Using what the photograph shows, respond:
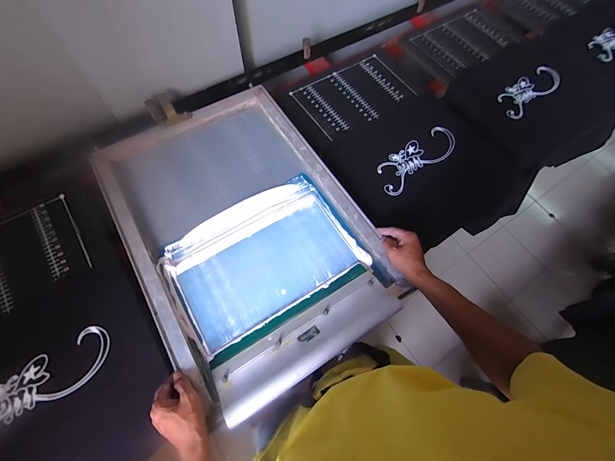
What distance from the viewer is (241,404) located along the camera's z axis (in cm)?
45.3

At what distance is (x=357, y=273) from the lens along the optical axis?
0.58 metres

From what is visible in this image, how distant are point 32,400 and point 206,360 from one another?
0.31 metres

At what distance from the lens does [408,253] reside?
53.2 cm

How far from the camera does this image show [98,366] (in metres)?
0.53

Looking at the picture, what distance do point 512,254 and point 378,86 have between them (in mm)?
1168

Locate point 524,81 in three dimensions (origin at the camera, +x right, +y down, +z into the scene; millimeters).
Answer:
(668, -459, 878)

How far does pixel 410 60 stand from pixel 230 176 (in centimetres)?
71.1

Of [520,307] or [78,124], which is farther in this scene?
[520,307]

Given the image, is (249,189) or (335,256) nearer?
(335,256)

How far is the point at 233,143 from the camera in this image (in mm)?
731

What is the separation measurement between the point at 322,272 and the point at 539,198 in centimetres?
204.4

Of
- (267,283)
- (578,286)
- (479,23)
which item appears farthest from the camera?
(578,286)

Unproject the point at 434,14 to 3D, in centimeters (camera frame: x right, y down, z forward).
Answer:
(43.7, -74.6, 98.1)

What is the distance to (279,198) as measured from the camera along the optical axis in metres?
0.67

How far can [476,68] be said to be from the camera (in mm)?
893

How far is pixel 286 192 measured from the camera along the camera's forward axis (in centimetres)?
67.2

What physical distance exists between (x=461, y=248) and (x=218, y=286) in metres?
1.34

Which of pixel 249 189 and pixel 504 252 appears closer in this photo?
pixel 249 189

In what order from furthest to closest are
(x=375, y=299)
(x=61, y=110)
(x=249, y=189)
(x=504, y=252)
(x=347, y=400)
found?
1. (x=504, y=252)
2. (x=61, y=110)
3. (x=249, y=189)
4. (x=375, y=299)
5. (x=347, y=400)

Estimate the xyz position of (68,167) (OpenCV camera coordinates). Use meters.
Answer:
(-0.650, -0.171, 0.774)

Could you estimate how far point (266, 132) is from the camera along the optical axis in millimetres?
751

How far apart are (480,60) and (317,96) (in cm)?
55.2
